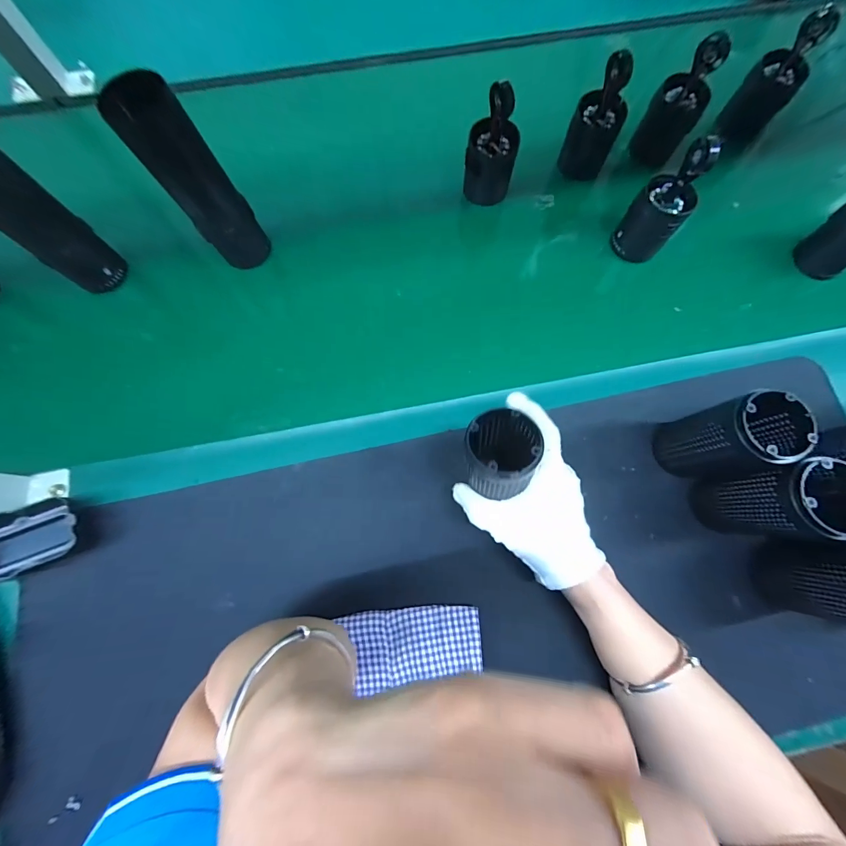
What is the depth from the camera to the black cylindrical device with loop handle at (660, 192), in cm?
37.4
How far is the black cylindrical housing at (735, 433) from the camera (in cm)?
30.3
